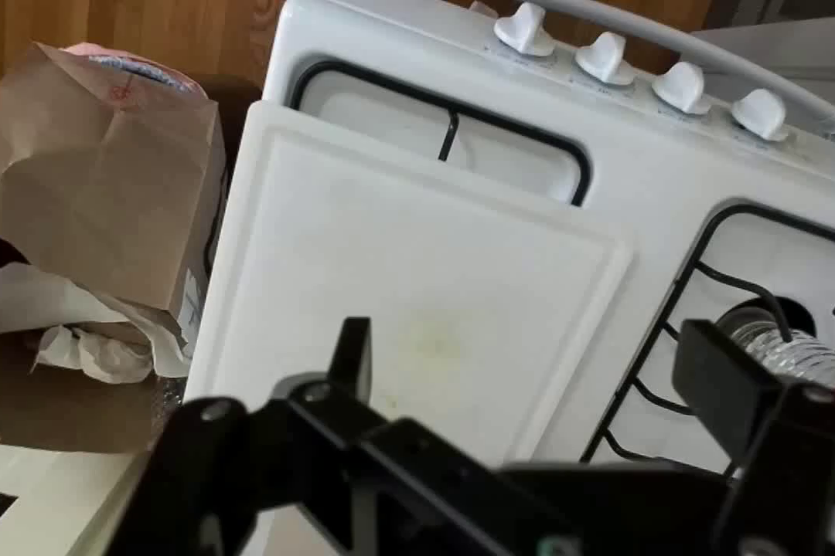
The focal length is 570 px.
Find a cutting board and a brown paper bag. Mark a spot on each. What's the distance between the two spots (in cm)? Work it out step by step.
Cutting board: at (374, 234), depth: about 40.2 cm
Brown paper bag: at (75, 171), depth: about 54.8 cm
Difference in the image plane: about 30.8 cm
Depth difference = 54.8 - 40.2 = 14.6 cm
Distance = sqrt(difference in the image plane^2 + depth difference^2) = sqrt(30.8^2 + 14.6^2) = 34.1 cm
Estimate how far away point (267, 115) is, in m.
0.368
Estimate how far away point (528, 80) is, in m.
0.390
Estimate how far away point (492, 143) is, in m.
0.405
